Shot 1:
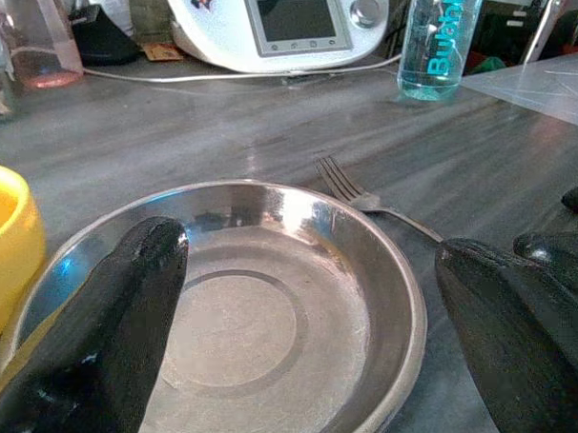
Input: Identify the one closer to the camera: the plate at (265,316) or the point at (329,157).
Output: plate at (265,316)
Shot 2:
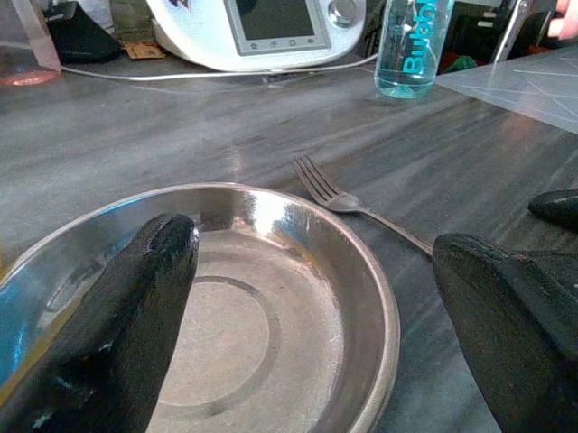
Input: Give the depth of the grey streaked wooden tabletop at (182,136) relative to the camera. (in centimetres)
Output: 33.2
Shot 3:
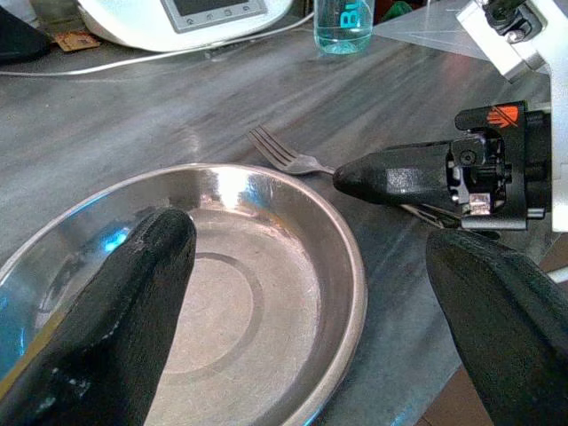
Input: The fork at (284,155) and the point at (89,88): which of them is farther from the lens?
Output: point at (89,88)
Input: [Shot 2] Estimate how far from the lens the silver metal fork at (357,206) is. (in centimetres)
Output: 25.0
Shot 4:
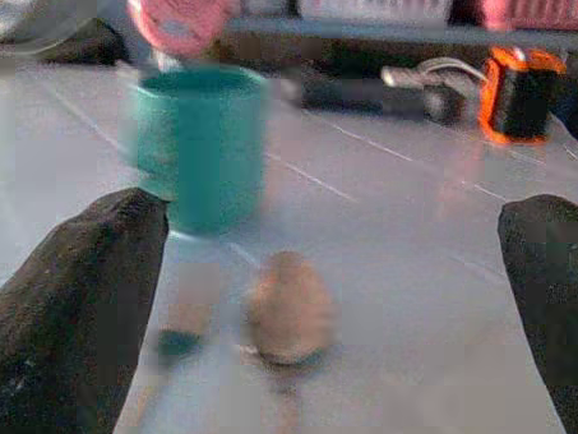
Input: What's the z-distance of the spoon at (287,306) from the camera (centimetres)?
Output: 24.1
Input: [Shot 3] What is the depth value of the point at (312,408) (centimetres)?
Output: 11.6
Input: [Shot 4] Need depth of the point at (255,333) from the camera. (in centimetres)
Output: 23.7
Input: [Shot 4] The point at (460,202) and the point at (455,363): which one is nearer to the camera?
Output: point at (455,363)
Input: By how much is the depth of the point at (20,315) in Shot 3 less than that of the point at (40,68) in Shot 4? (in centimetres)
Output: 61.7
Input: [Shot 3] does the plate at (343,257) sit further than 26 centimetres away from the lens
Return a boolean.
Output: false
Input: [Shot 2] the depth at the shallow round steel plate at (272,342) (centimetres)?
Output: 16.4
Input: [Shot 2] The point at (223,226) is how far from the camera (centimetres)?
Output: 21.0
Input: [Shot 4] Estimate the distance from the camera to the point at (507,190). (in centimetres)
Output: 41.9
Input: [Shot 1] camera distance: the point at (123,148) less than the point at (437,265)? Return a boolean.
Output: false
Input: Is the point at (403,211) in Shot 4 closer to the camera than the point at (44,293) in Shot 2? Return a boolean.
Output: false
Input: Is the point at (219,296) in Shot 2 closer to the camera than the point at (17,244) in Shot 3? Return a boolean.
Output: true
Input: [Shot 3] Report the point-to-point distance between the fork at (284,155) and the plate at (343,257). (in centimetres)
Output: 12.9
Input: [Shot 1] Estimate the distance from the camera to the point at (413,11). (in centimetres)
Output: 40.9
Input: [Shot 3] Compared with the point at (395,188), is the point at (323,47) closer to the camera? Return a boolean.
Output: false
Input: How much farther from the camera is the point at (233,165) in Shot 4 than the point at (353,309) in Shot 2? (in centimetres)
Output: 13.4
